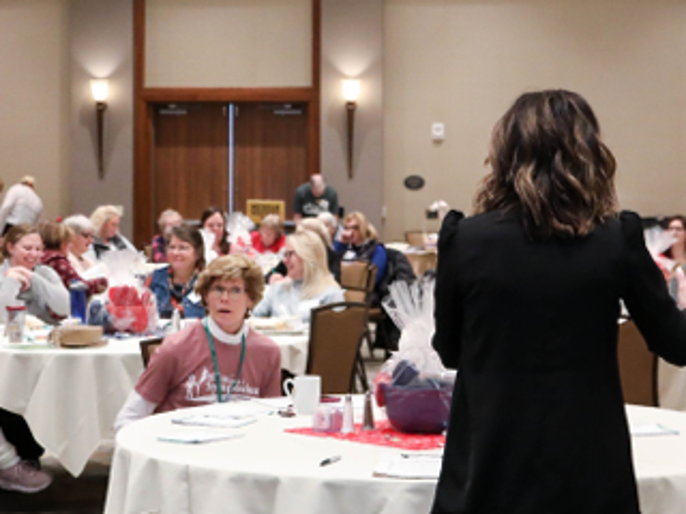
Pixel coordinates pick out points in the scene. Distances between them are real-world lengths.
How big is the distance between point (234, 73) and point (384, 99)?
1729 millimetres

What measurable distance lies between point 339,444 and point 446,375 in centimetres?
37

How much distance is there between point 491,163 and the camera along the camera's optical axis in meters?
2.56

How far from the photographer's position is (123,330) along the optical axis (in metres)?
6.52

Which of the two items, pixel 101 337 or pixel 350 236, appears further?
pixel 350 236

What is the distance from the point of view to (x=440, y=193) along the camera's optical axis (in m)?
16.2

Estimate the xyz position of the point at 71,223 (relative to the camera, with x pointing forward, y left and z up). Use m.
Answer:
(11.18, 2.16, 0.26)

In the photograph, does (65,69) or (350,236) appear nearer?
(350,236)

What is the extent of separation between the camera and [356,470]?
3.20 meters

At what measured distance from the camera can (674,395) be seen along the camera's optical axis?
6.03 m

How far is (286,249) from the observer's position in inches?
287

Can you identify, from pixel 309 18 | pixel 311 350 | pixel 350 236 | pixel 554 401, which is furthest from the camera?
pixel 309 18

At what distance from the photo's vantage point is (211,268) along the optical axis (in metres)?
4.63

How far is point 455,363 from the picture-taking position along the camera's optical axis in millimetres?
2607

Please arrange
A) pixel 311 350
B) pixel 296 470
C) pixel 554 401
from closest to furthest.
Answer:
pixel 554 401 → pixel 296 470 → pixel 311 350

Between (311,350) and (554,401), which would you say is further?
(311,350)

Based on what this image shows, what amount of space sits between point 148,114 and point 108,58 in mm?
794

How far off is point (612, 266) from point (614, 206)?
0.42ft

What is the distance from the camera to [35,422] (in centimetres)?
590

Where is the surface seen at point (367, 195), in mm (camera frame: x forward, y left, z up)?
(15955, -276, 689)

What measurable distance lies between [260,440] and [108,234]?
7.46 meters

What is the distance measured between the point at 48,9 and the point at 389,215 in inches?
179

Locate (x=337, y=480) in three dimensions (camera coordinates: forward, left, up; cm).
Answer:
(309, 1, -49)
